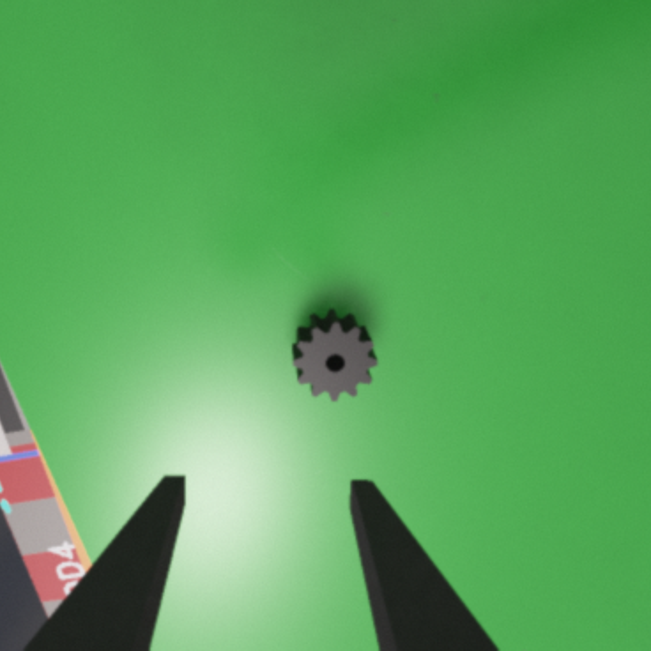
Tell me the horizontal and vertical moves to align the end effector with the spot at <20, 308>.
left by 9.5 centimetres / up by 1.3 centimetres

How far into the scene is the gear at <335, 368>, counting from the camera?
18.6 centimetres

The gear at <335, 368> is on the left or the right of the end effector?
right

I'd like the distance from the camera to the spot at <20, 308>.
19.9 centimetres

